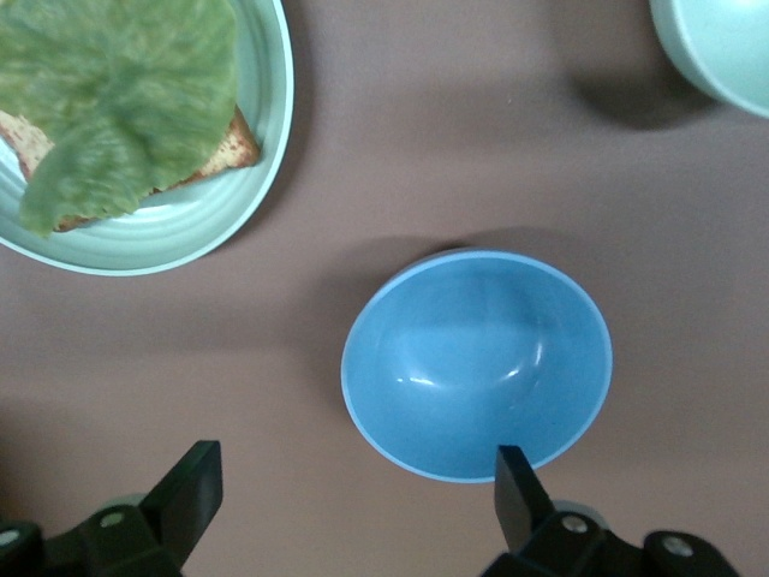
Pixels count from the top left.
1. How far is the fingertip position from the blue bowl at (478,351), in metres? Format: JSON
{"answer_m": 0.139}
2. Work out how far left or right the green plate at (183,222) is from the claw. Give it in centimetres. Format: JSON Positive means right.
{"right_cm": -10.2}
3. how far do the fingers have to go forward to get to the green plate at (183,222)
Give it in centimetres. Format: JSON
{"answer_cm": 9.9}
